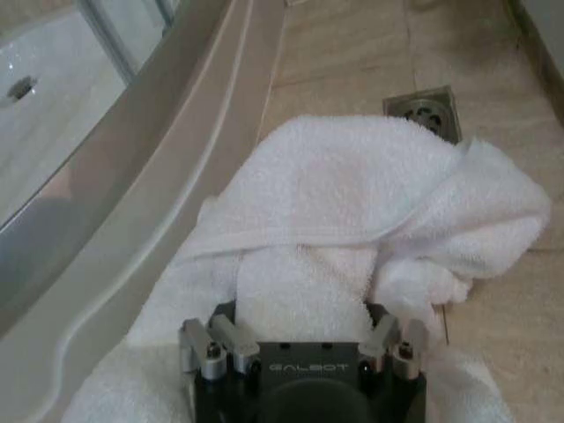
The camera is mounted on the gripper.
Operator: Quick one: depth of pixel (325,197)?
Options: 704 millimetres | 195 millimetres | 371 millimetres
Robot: 195 millimetres
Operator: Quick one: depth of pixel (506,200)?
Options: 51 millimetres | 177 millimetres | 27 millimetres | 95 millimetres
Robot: 177 millimetres
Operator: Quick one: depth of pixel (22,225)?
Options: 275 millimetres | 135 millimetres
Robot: 275 millimetres
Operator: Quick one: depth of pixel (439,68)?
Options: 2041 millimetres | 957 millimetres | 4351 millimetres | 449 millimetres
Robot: 449 millimetres
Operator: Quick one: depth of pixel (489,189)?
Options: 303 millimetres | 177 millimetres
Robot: 177 millimetres
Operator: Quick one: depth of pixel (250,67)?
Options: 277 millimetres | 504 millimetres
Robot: 504 millimetres
